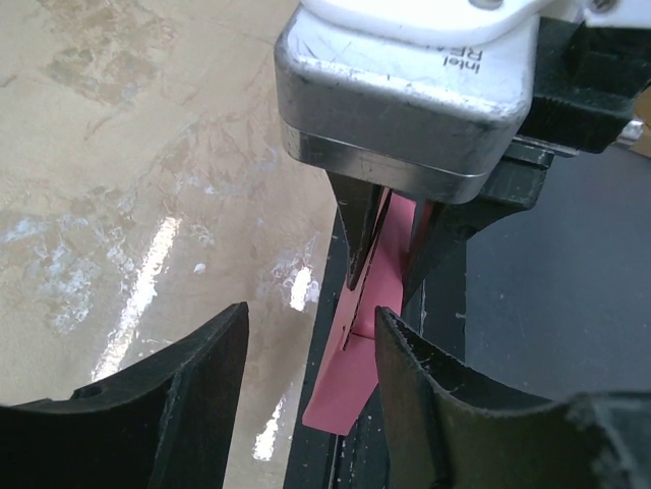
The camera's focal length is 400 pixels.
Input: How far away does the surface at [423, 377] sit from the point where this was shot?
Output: 8.1 cm
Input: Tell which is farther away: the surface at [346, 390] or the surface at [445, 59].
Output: the surface at [346, 390]
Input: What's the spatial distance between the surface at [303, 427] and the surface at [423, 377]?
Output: 26.3 cm
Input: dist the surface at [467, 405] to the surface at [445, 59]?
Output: 5.2 cm
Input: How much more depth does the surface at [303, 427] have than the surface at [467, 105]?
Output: 25.7 cm
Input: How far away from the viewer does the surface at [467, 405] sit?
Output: 6.0 cm
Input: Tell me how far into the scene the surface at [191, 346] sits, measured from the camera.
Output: 9.9 cm
